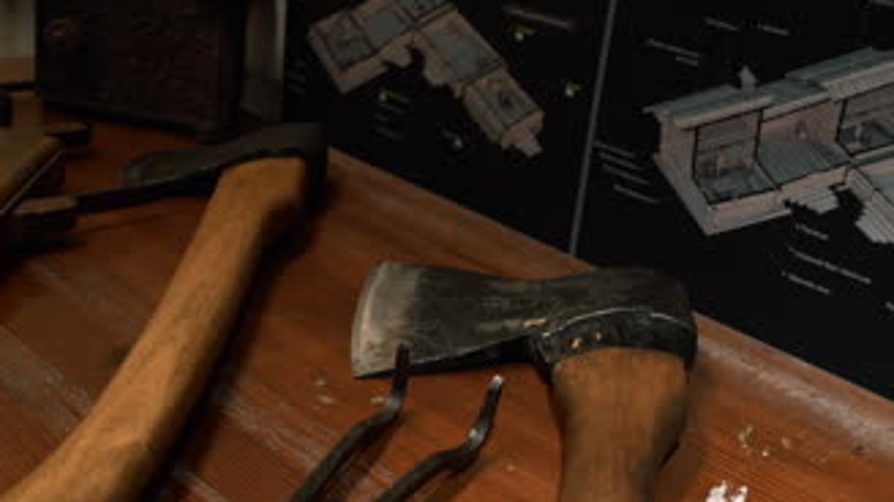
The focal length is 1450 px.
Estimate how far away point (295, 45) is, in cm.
113.5
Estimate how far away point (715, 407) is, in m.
0.790
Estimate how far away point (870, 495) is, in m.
0.728
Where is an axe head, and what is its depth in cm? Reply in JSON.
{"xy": [513, 317], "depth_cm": 79.5}
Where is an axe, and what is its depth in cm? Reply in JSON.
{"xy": [132, 410], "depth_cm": 67.0}
